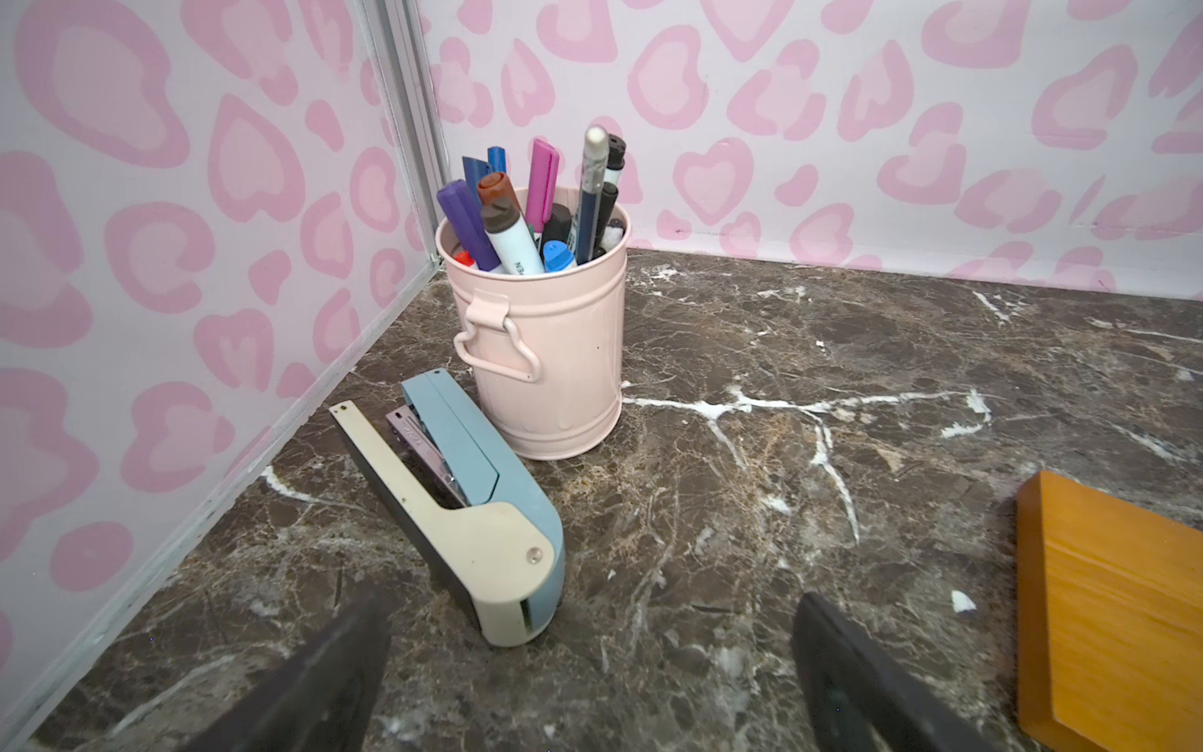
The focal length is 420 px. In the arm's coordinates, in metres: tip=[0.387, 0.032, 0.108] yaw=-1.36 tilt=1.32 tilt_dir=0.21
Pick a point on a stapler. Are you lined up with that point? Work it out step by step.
Stapler: pixel (486, 539)
Where the gripper would land if lowered straight down: (584, 732)
Error right in the image ≈ -0.039 m
Error up in the image ≈ 0.052 m
Image right, in the arm's axes = (cos(yaw), sin(yaw)) = (cos(-1.36), sin(-1.36)) = (0.209, -0.978)
Image up, in the arm's axes = (-sin(yaw), cos(yaw)) = (0.978, 0.209)
Move = error right * image right + error up * image up = -0.039 * (0.209, -0.978) + 0.052 * (0.978, 0.209) = (0.043, 0.049) m
New position = tip + move = (0.387, 0.032) + (0.043, 0.049) = (0.430, 0.081) m
Length of the move = sqrt(0.043^2 + 0.049^2) = 0.065 m
Lined up (within 0.02 m)? 0.065 >= 0.02, so no
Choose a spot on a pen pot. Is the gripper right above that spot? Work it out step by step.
Pen pot: pixel (541, 327)
Where the gripper would land if lowered straight down: (584, 732)
Error right in the image ≈ -0.017 m
Error up in the image ≈ 0.116 m
Image right, in the arm's axes = (cos(yaw), sin(yaw)) = (cos(-1.36), sin(-1.36)) = (0.209, -0.978)
Image up, in the arm's axes = (-sin(yaw), cos(yaw)) = (0.978, 0.209)
Move = error right * image right + error up * image up = -0.017 * (0.209, -0.978) + 0.116 * (0.978, 0.209) = (0.110, 0.041) m
New position = tip + move = (0.387, 0.032) + (0.110, 0.041) = (0.497, 0.073) m
Length of the move = sqrt(0.110^2 + 0.041^2) = 0.117 m
Lined up (within 0.02 m)? 0.117 >= 0.02, so no
